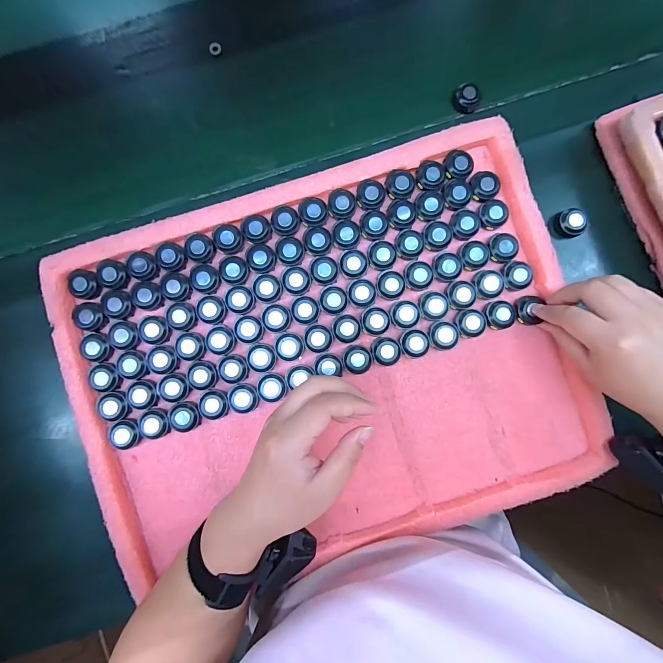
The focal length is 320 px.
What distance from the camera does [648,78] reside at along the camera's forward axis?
1.164 feet

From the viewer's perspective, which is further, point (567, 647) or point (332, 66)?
point (332, 66)

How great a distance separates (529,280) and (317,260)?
8.54 inches

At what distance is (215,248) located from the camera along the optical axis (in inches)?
12.76

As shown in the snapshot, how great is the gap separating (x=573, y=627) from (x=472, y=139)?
15.81 inches

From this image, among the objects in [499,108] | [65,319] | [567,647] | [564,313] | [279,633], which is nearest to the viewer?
[567,647]

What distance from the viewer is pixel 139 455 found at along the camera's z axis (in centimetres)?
32.7

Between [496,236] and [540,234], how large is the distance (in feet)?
0.136

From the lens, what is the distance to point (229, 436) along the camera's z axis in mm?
329

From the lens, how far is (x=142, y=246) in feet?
1.061

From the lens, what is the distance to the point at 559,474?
32.1 cm

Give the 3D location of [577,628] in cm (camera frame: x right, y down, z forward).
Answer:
(14.7, 17.8, 19.1)

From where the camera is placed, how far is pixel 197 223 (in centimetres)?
32.4

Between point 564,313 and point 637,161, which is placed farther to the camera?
point 637,161

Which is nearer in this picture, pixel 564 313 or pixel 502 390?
pixel 564 313

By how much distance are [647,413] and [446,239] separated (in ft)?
0.740

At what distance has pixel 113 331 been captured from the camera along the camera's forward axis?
0.318 m

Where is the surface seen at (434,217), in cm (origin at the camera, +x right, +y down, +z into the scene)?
(10.8, -11.9, 33.2)

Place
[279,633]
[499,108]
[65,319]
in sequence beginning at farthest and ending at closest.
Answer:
1. [499,108]
2. [65,319]
3. [279,633]

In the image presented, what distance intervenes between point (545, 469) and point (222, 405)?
33.4 centimetres

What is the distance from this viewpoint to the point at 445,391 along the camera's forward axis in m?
0.331

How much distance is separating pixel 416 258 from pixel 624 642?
30.8 cm

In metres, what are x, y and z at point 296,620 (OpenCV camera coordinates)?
(-0.026, 0.215, 0.236)
